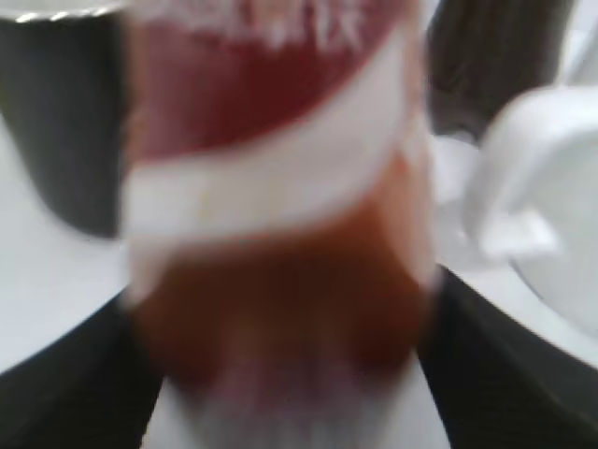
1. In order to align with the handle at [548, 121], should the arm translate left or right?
Right.
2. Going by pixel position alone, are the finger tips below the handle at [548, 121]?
Yes.
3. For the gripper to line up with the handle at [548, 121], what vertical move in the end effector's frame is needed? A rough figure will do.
Up: 2 in.
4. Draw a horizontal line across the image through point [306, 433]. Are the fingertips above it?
Yes.
